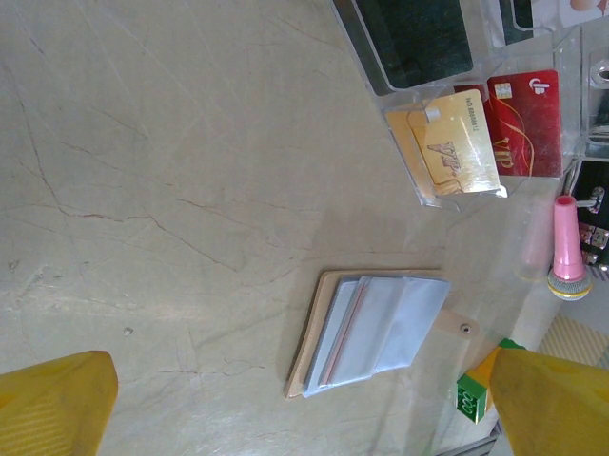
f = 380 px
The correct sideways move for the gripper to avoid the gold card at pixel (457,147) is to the left.
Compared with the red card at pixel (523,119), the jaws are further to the left in the image.
